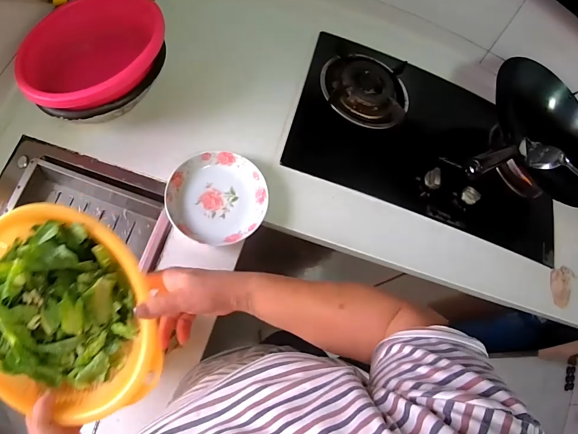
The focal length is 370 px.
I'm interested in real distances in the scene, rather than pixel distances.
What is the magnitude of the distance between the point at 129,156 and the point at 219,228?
0.238 metres

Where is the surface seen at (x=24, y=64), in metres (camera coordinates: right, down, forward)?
(-0.520, -0.313, 0.548)

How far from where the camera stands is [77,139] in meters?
0.654

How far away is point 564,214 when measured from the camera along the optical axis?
2.556 ft

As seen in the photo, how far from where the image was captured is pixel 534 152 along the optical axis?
2.482 ft

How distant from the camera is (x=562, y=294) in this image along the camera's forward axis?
0.685 m

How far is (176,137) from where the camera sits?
703mm

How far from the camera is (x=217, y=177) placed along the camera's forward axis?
2.129 ft

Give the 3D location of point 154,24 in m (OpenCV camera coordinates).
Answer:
(-0.240, -0.360, 0.581)

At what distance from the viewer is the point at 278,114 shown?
77.6cm

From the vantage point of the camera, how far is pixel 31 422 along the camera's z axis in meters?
0.315

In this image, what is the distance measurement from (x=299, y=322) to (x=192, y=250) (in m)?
0.275

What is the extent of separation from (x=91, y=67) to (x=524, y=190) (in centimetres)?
99.8

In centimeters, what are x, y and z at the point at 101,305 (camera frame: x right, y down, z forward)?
(-23.0, 11.3, 40.4)

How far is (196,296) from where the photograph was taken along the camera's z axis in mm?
371
